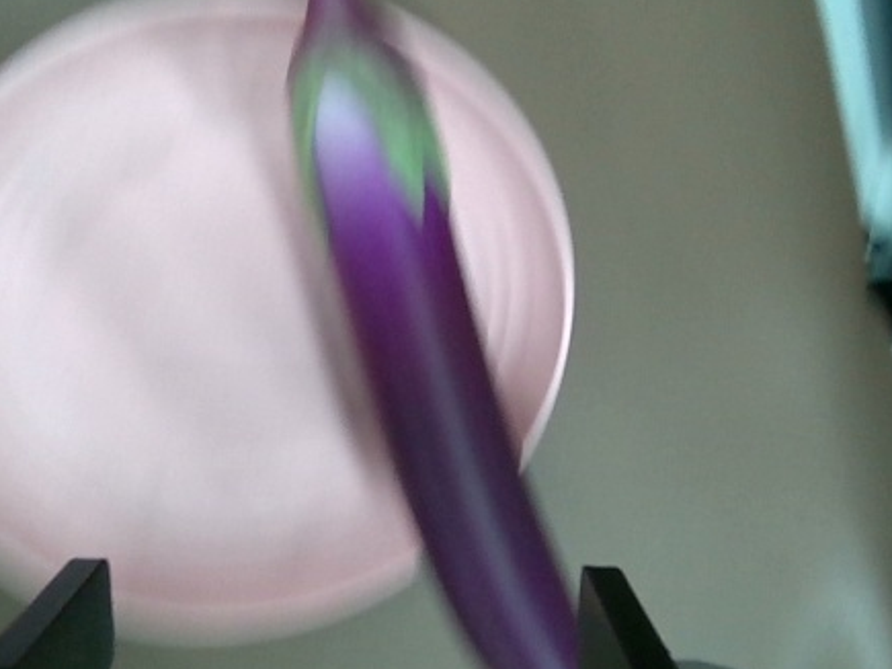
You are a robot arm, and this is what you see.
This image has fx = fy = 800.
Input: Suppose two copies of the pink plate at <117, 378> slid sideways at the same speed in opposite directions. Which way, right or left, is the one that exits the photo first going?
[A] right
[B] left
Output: [B]
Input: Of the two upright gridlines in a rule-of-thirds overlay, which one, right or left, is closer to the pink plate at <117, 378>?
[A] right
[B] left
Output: [B]
